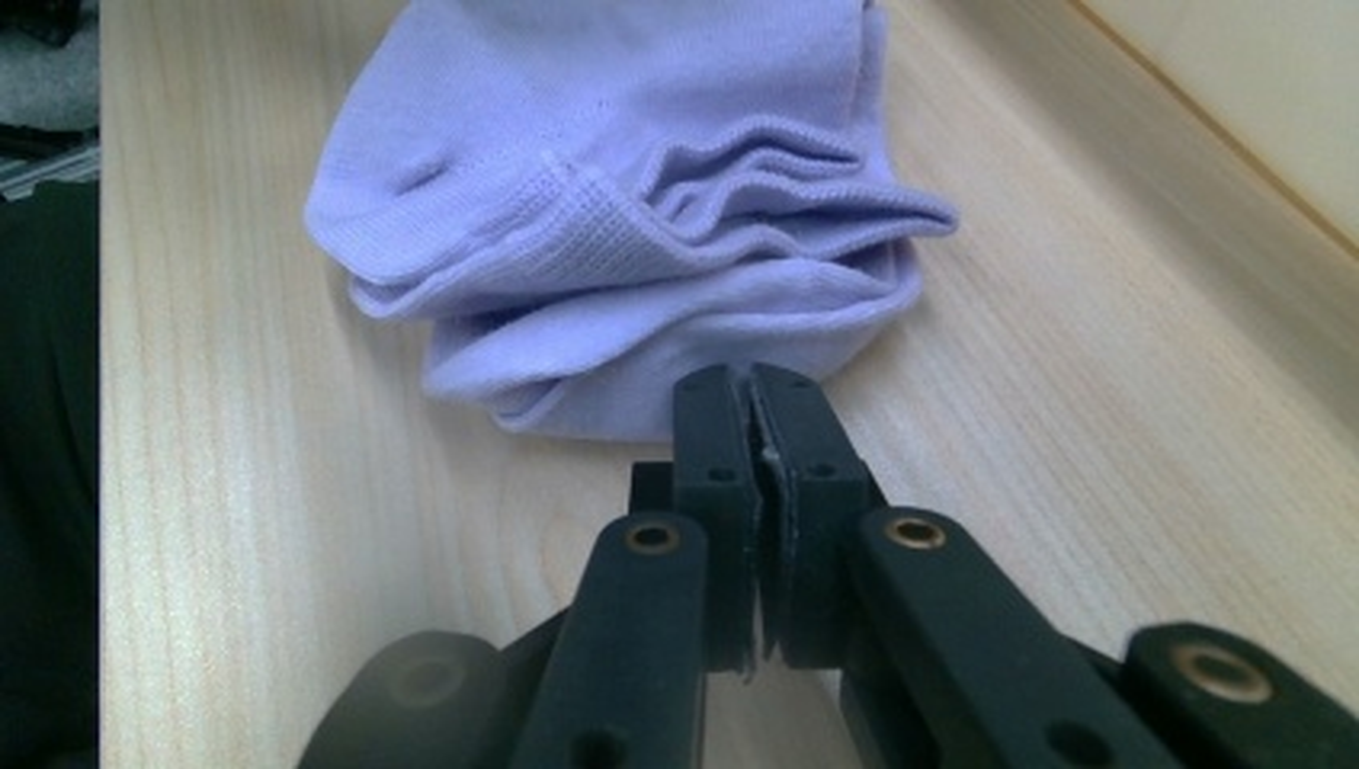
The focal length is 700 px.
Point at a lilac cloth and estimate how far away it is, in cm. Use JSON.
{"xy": [610, 197], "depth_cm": 8.3}
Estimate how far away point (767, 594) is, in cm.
7.6
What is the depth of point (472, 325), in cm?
9.9
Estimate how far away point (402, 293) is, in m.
0.095
